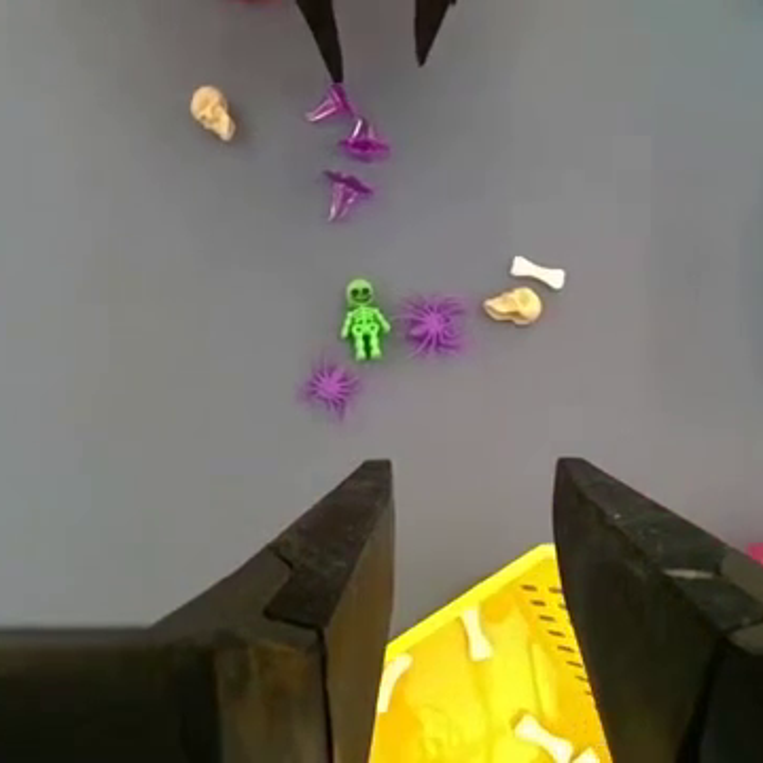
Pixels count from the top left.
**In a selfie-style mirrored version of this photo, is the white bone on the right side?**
no

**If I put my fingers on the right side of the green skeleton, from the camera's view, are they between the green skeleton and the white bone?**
yes

